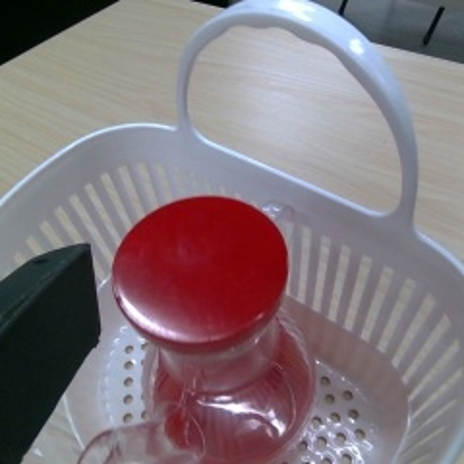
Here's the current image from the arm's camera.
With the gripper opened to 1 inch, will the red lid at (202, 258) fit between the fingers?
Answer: no
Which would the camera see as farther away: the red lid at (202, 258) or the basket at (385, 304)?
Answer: the basket
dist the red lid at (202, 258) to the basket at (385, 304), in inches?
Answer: about 3.2 inches
